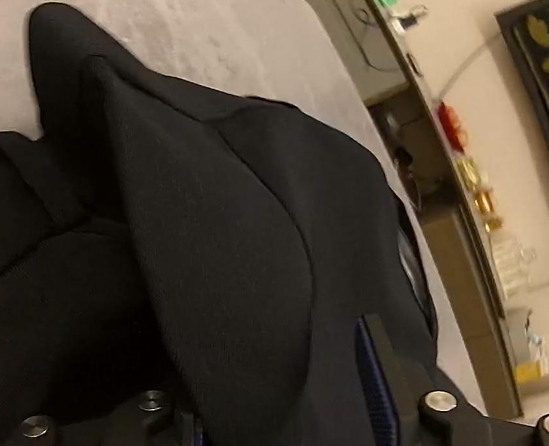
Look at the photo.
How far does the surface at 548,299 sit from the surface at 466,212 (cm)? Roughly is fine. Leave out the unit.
81
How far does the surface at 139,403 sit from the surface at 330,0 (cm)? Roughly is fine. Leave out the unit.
158
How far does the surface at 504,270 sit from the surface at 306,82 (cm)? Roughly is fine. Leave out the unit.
164
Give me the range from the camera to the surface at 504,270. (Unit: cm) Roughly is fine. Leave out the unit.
162
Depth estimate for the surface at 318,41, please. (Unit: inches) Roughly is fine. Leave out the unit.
19
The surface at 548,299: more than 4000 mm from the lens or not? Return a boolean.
false
